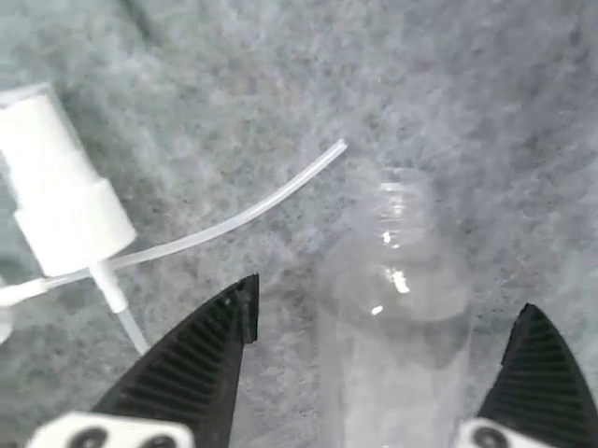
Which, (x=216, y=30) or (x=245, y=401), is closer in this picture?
(x=216, y=30)

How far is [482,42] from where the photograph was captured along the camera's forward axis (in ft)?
0.39

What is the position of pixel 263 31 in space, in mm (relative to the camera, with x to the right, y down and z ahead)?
(-12, -51, 112)

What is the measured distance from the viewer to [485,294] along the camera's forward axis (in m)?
0.15

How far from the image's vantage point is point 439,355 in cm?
15.1

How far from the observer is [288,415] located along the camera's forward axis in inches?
6.30

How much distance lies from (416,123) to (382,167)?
0.02 meters

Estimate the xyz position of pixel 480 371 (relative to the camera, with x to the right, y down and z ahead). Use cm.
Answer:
(6.6, 5.6, 16.1)

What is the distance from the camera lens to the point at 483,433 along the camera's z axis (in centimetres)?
7.4

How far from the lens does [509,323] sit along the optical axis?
155mm

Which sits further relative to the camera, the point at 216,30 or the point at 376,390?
the point at 376,390

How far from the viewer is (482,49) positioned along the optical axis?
11.9 centimetres

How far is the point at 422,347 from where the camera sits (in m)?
0.15

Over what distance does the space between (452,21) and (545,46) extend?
2.9 centimetres

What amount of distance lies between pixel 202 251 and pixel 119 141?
40 millimetres

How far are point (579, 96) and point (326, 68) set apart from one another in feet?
0.25
